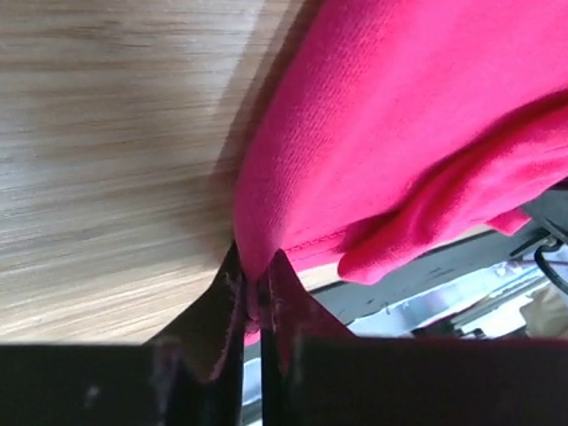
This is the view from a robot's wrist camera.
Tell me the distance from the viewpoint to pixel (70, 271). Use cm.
11.5 cm
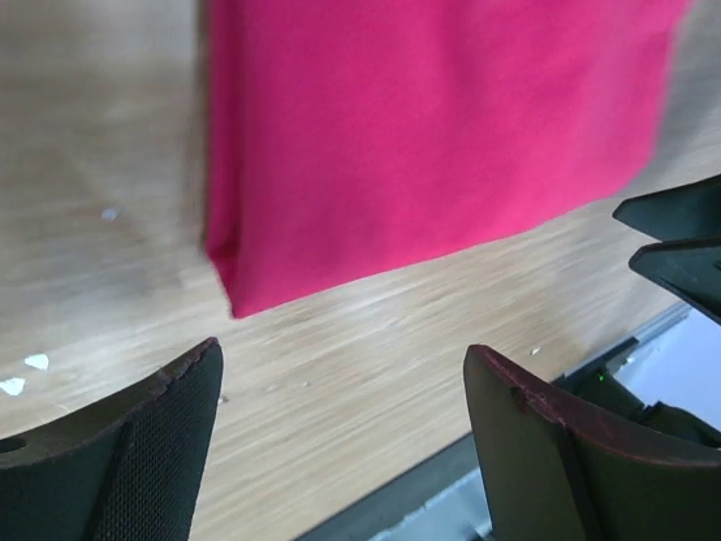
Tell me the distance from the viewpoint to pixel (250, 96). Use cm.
12.0 cm
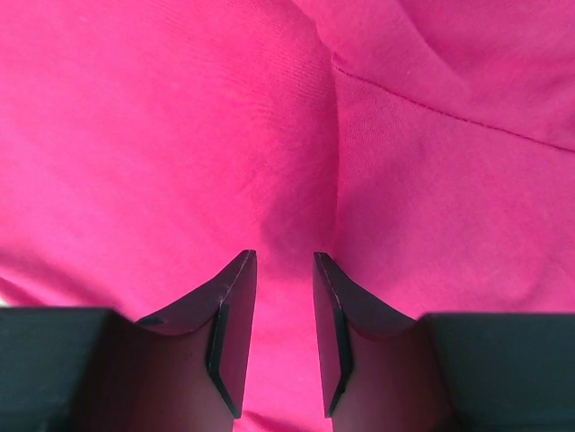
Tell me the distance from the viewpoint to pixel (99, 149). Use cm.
15.3 cm
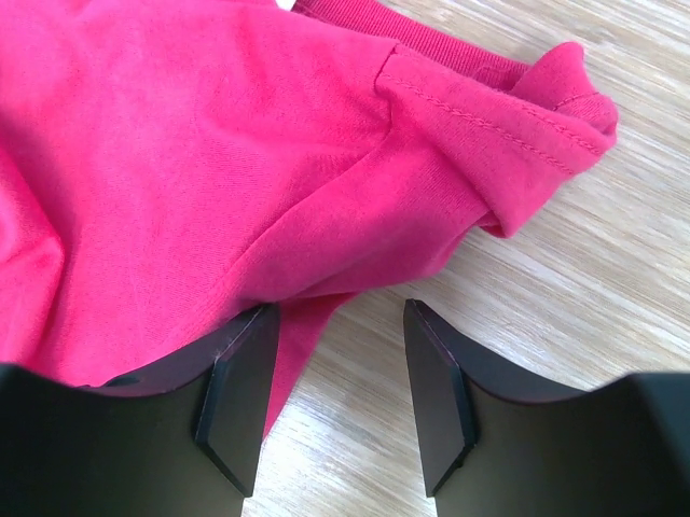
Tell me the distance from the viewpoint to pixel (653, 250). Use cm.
14.1 cm
